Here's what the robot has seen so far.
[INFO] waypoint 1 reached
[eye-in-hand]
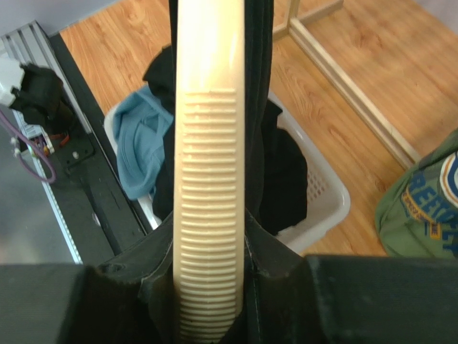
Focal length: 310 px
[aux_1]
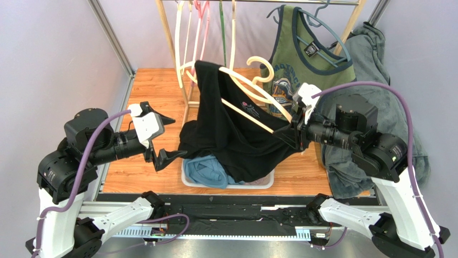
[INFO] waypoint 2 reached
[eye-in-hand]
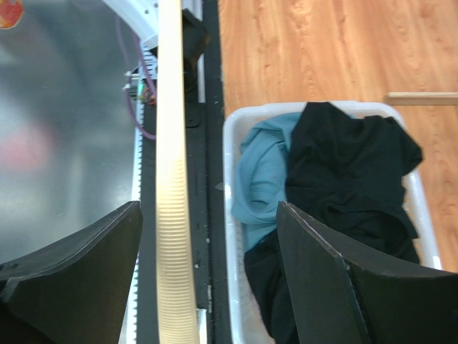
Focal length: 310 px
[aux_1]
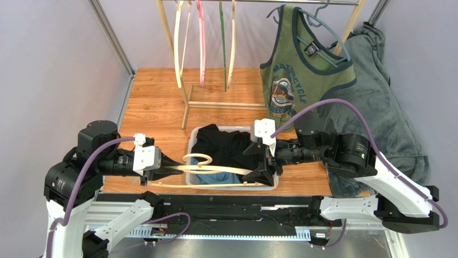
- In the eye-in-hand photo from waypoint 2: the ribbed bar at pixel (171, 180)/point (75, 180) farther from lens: Point (75, 180)
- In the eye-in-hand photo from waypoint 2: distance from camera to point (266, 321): 0.383 m
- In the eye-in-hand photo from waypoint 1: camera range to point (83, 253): 0.523 m
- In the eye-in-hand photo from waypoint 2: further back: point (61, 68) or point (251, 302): Point (61, 68)
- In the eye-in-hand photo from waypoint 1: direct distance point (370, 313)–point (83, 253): 0.576 m
